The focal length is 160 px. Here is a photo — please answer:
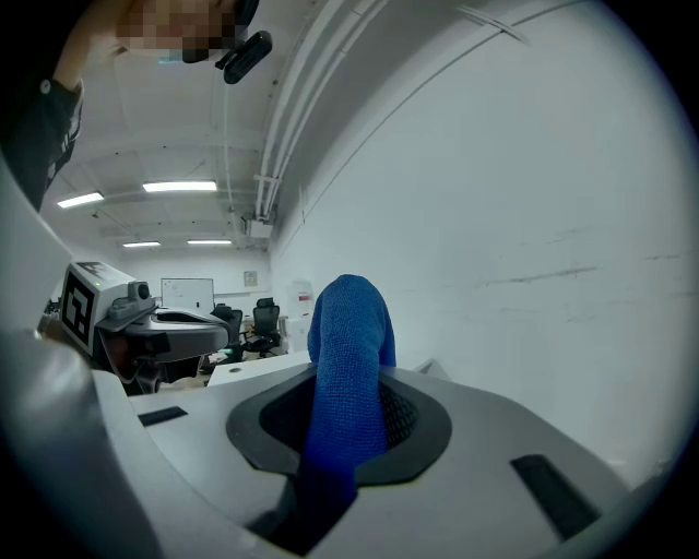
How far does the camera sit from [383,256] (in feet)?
3.09

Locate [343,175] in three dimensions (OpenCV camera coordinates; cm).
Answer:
(-2.2, -89.0, 127.5)

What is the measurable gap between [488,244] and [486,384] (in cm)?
53.2

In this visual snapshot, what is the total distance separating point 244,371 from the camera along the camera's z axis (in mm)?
667

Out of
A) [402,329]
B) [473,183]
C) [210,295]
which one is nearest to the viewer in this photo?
[473,183]

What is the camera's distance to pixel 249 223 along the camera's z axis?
3427 millimetres

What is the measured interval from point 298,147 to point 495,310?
10.562 feet

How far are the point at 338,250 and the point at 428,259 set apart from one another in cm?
84.7

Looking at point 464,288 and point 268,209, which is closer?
point 464,288

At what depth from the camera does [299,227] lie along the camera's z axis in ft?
7.55

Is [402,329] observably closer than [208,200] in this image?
Yes

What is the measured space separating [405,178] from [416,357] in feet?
2.99

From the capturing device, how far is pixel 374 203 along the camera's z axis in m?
0.98

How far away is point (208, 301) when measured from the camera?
129.72 inches

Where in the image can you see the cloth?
[347,382]

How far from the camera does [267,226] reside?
3635 millimetres

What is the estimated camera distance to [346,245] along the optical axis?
4.214 ft

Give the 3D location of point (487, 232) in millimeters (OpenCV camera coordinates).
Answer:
(507, -170, 474)
